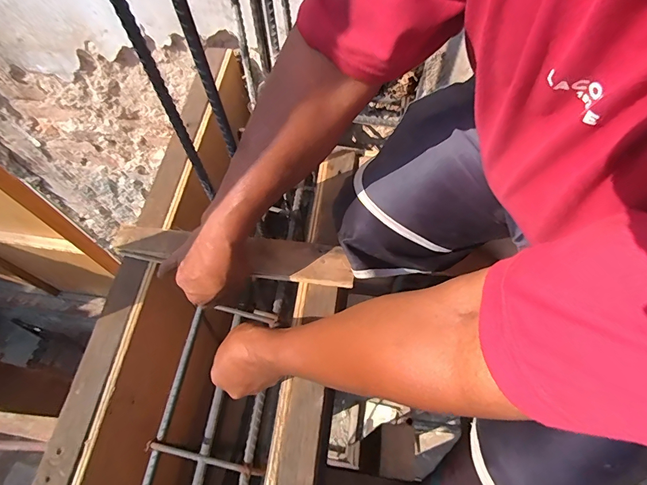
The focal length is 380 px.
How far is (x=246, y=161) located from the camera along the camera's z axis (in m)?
0.38

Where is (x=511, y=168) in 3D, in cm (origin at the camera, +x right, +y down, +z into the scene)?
(16.9, -6.6, 34.5)

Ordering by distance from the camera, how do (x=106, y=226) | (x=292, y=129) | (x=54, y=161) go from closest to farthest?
1. (x=292, y=129)
2. (x=54, y=161)
3. (x=106, y=226)

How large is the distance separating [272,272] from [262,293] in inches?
2.33

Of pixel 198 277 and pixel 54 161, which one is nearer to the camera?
pixel 198 277

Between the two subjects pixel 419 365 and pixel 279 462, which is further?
pixel 279 462

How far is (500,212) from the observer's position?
46.8cm

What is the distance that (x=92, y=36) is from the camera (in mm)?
745

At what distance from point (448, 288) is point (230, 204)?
23.9cm

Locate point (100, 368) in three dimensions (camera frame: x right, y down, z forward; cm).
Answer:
(-27.2, 15.3, 46.6)

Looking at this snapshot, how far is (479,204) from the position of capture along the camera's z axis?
1.519 feet

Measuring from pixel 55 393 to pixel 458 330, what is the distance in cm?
78.5

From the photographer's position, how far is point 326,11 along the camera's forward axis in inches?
11.80

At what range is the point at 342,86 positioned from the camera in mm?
339

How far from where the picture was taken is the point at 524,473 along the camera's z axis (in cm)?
30.9

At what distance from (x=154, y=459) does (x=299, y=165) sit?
389 millimetres

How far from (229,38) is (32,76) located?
1.627 feet

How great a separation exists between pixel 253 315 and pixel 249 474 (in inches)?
7.56

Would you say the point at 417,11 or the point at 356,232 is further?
the point at 356,232

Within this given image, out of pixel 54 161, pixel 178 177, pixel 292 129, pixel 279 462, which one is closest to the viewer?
pixel 292 129

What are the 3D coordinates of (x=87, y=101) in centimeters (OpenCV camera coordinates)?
(-55.9, -33.4, 90.7)

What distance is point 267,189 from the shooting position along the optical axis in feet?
1.29

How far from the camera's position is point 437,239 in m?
0.49
